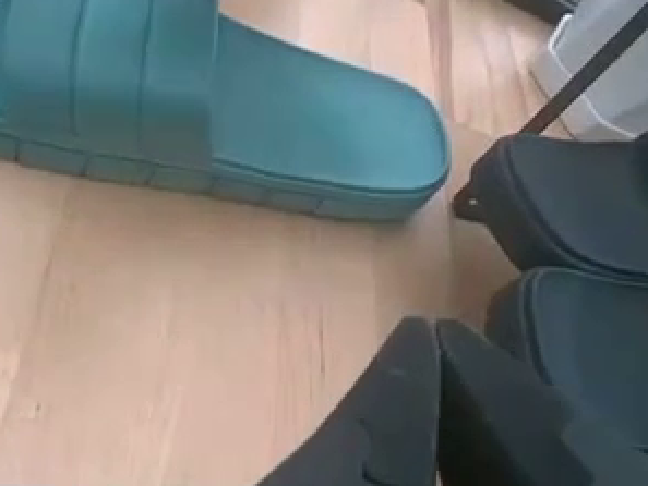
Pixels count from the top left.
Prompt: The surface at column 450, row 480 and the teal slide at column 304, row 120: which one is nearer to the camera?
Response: The closer one is the surface at column 450, row 480.

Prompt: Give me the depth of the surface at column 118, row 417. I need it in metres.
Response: About 0.249 m.

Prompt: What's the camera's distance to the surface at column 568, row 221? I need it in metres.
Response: That's 0.302 m.

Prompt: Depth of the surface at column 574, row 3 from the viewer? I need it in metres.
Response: Close to 0.558 m.

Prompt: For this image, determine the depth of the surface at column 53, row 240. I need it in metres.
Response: The camera is 0.272 m from the surface at column 53, row 240.

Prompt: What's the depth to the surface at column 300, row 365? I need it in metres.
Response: Somewhere near 0.294 m.

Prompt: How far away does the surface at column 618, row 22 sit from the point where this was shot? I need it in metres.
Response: It's about 0.449 m away.

